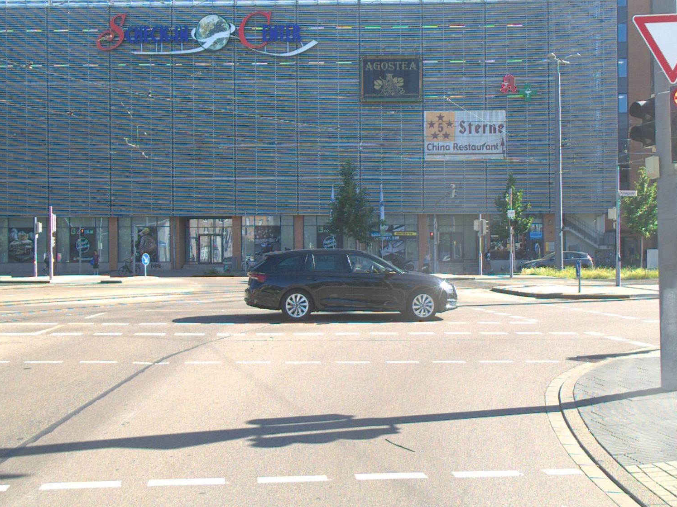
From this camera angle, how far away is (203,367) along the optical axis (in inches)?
375

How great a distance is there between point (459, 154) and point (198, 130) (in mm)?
22445

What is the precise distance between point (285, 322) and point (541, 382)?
7.01 metres

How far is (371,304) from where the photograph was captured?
15530 millimetres

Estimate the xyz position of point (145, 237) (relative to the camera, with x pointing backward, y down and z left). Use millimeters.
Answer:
(-63382, -1322, 16771)

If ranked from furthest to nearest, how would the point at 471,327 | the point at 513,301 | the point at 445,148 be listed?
the point at 445,148, the point at 513,301, the point at 471,327

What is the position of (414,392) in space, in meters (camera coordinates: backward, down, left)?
(-8.11, 1.47, -0.84)

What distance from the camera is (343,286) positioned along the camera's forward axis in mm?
15294

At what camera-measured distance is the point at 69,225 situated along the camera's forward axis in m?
63.4

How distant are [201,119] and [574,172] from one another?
3284 cm

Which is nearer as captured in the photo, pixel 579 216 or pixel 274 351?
pixel 274 351

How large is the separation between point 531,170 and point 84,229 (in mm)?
36772

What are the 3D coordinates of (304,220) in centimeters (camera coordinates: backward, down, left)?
(-6323, -269, 297)

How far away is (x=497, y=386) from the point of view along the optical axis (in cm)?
860

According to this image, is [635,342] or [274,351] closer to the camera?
[274,351]

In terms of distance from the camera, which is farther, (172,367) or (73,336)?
(73,336)

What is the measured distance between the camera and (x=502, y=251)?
206 feet

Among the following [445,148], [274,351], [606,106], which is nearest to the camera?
[274,351]

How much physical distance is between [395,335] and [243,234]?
168ft

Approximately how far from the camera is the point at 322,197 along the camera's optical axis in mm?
62591

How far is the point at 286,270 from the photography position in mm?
15284

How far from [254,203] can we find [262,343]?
2030 inches

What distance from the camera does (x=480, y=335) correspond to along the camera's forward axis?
12903 mm
